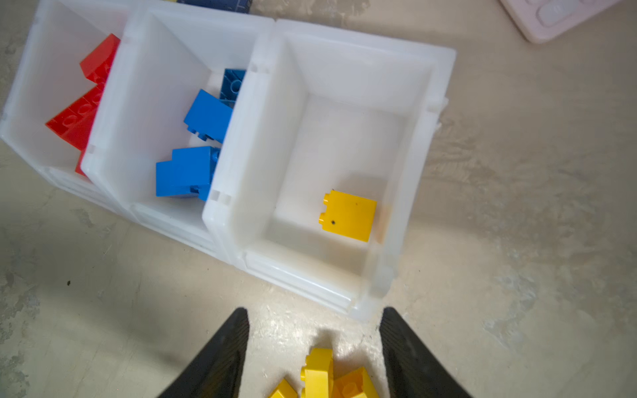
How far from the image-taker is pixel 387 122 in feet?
0.69

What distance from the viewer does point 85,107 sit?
0.22m

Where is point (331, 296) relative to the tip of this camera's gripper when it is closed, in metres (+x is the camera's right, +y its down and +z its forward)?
(0.014, 0.023, 0.081)

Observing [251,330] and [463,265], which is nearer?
[463,265]

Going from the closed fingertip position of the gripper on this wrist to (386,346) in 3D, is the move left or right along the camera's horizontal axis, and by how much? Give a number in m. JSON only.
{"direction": "right", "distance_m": 0.029}

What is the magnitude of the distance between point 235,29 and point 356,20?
13.2 centimetres

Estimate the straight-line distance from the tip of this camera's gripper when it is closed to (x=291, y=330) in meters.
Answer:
0.15

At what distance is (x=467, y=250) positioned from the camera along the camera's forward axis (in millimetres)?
193

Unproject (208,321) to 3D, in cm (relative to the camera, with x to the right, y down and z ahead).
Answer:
(-11.3, 12.4, 23.6)

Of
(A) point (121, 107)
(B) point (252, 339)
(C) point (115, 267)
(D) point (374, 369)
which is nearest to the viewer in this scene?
(A) point (121, 107)

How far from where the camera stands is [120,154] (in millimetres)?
190

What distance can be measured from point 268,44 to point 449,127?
166 mm

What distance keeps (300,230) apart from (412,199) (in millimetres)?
117

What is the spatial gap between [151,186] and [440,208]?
278 mm

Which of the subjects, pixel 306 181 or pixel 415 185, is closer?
pixel 415 185

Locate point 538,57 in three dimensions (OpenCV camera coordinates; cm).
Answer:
(19.4, -11.2, 19.3)

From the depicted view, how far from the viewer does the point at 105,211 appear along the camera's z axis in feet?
0.90

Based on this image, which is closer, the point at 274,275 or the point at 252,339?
the point at 274,275

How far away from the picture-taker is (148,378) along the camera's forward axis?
0.24 m

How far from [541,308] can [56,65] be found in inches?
19.35

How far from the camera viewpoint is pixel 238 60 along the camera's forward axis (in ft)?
0.69

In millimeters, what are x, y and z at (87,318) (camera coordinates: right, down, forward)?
(-272, 137, 268)

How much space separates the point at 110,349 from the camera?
0.845ft

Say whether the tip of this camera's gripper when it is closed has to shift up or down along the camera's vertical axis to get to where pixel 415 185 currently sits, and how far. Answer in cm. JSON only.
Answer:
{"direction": "up", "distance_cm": 5.6}

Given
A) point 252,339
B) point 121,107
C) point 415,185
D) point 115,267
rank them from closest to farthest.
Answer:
1. point 415,185
2. point 121,107
3. point 252,339
4. point 115,267

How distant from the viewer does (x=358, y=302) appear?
6.31 inches

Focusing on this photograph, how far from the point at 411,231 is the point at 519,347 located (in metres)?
0.12
